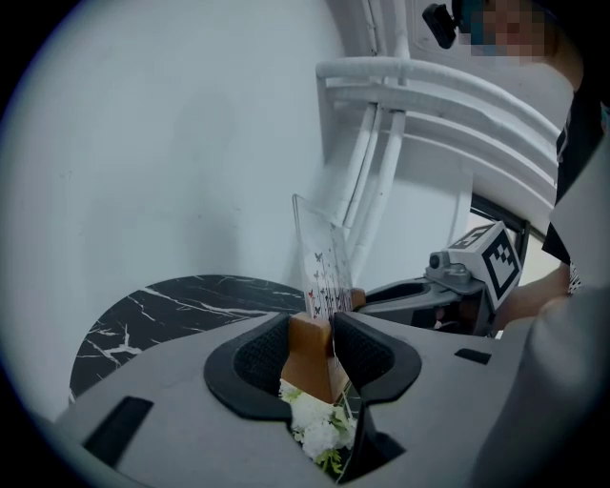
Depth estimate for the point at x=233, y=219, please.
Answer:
Its depth is about 56.3 centimeters.
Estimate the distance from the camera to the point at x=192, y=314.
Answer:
About 30.0 centimeters from the camera.
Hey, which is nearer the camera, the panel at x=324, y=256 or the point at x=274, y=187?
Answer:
Should be the panel at x=324, y=256.
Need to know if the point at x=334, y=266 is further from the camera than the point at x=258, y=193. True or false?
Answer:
false
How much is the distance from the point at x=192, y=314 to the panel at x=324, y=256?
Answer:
approx 40.7 centimeters
